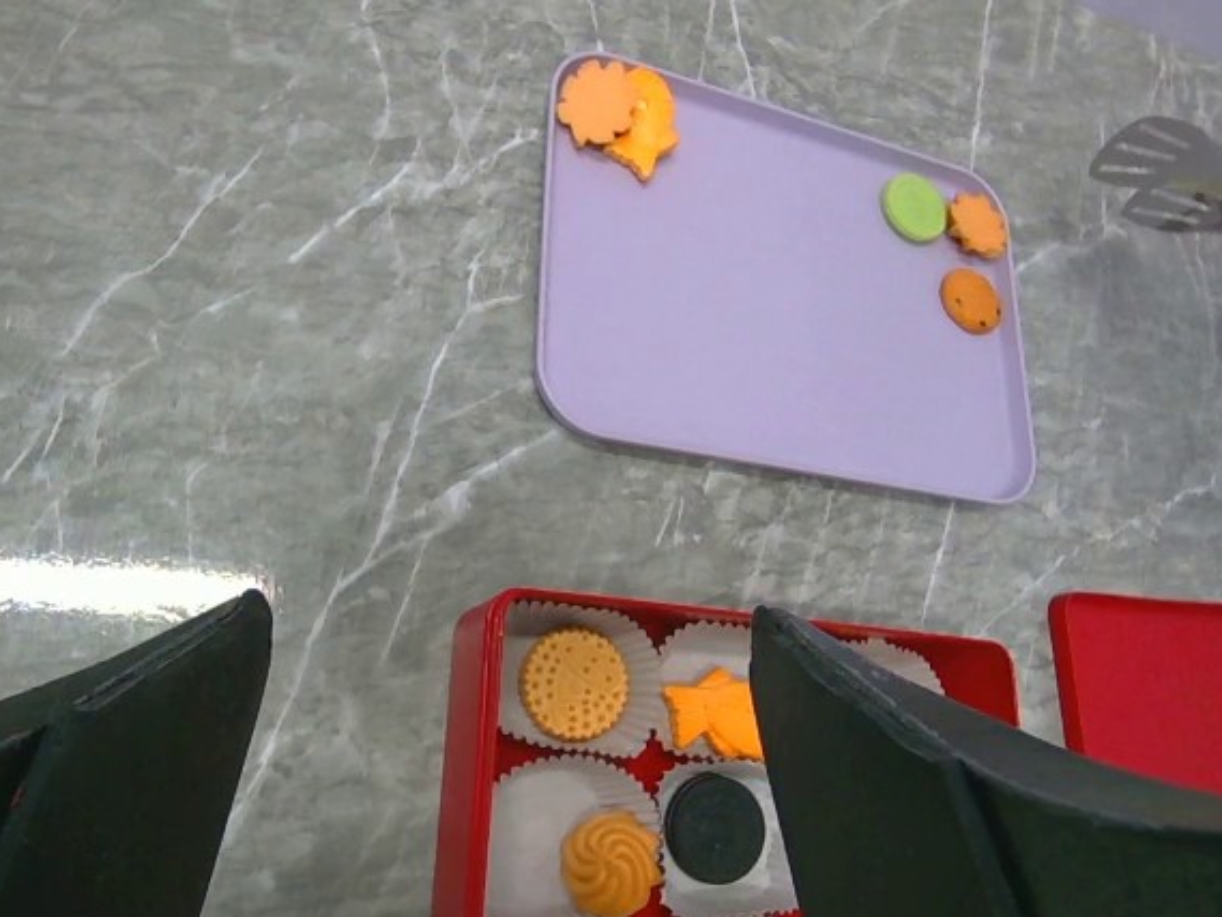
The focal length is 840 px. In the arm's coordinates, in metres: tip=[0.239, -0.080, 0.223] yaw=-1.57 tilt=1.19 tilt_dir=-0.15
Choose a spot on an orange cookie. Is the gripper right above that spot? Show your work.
Orange cookie: pixel (574, 677)
Spot straight below the gripper: (345, 699)
Error right in the image ≈ 0.093 m
Error up in the image ≈ 0.012 m
Image right, in the arm's axes = (cos(yaw), sin(yaw)) = (cos(-1.57), sin(-1.57)) = (0.001, -1.000)
Image up, in the arm's axes = (-sin(yaw), cos(yaw)) = (1.000, 0.001)
Move = error right × image right + error up × image up = 0.093 × (0.001, -1.000) + 0.012 × (1.000, 0.001) = (0.012, -0.093) m
Target = tip + move = (0.239, -0.080) + (0.012, -0.093) = (0.251, -0.173) m
Distance to move = √(0.012² + (-0.093)²) = 0.094 m
Lined up (within 0.02 m)? 0.094 ≥ 0.02, so no
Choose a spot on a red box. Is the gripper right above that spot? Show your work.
Red box: pixel (976, 666)
Spot straight below the gripper: (345, 699)
Error right in the image ≈ 0.283 m
Error up in the image ≈ 0.022 m
Image right, in the arm's axes = (cos(yaw), sin(yaw)) = (cos(-1.57), sin(-1.57)) = (0.001, -1.000)
Image up, in the arm's axes = (-sin(yaw), cos(yaw)) = (1.000, 0.001)
Move = error right × image right + error up × image up = 0.283 × (0.001, -1.000) + 0.022 × (1.000, 0.001) = (0.022, -0.283) m
Target = tip + move = (0.239, -0.080) + (0.022, -0.283) = (0.261, -0.363) m
Distance to move = √(0.022² + (-0.283)²) = 0.284 m
Lined up (within 0.02 m)? 0.284 ≥ 0.02, so no
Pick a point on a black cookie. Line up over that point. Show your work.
Black cookie: pixel (711, 821)
Spot straight below the gripper: (345, 699)
Error right in the image ≈ 0.159 m
Error up in the image ≈ -0.048 m
Image right, in the arm's axes = (cos(yaw), sin(yaw)) = (cos(-1.57), sin(-1.57)) = (0.001, -1.000)
Image up, in the arm's axes = (-sin(yaw), cos(yaw)) = (1.000, 0.001)
Move = error right × image right + error up × image up = 0.159 × (0.001, -1.000) + (-0.048) × (1.000, 0.001) = (-0.048, -0.159) m
Target = tip + move = (0.239, -0.080) + (-0.048, -0.159) = (0.191, -0.239) m
Distance to move = √((-0.048)² + (-0.159)²) = 0.166 m
Lined up before moving (within 0.02 m)? 0.166 ≥ 0.02, so no
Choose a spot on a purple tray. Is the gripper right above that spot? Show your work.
Purple tray: pixel (737, 312)
Spot straight below the gripper: (345, 699)
Error right in the image ≈ 0.190 m
Error up in the image ≈ 0.211 m
Image right, in the arm's axes = (cos(yaw), sin(yaw)) = (cos(-1.57), sin(-1.57)) = (0.001, -1.000)
Image up, in the arm's axes = (-sin(yaw), cos(yaw)) = (1.000, 0.001)
Move = error right × image right + error up × image up = 0.190 × (0.001, -1.000) + 0.211 × (1.000, 0.001) = (0.211, -0.190) m
Target = tip + move = (0.239, -0.080) + (0.211, -0.190) = (0.450, -0.270) m
Distance to move = √(0.211² + (-0.190)²) = 0.284 m
Lined up (within 0.02 m)? 0.284 ≥ 0.02, so no
